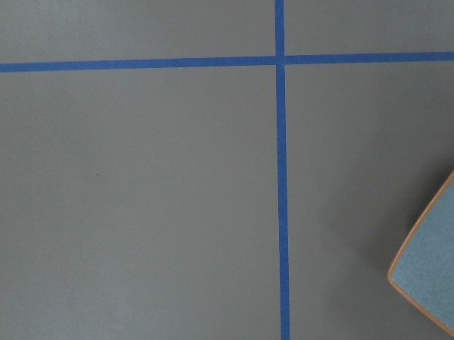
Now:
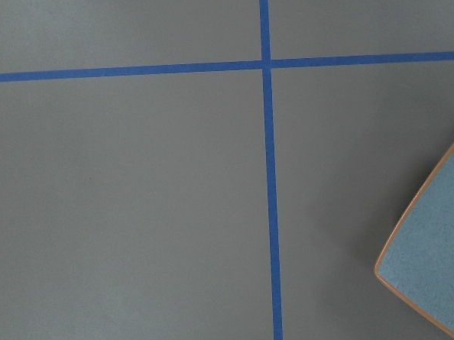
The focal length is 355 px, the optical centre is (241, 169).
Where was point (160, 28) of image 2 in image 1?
[171, 20]
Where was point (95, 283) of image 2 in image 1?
[100, 280]
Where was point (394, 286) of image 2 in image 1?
[408, 292]
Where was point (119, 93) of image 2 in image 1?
[128, 87]
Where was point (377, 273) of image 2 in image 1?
[390, 278]
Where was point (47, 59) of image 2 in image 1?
[53, 49]
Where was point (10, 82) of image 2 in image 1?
[15, 72]
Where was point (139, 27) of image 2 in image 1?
[149, 18]
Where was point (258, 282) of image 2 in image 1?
[266, 283]
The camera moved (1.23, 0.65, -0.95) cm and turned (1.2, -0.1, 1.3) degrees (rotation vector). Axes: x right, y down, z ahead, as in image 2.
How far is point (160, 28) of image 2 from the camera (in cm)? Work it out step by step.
In image 1: (171, 20)
Lens distortion: small
With the camera's turn undone = (171, 20) rotated by (-1.2, 0.1, -1.3) degrees = (169, 30)
Parallax in x = 169 − 160 = 9 px, too small to triangulate
Estimated depth ≈ 41.8 cm
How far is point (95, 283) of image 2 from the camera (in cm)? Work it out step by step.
In image 1: (100, 280)
Lens distortion: small
With the camera's turn undone = (100, 280) rotated by (-1.2, 0.1, -1.3) degrees = (102, 291)
Parallax in y = 291 − 283 = 8 px, too small to triangulate
Estimated depth ≈ 41.4 cm
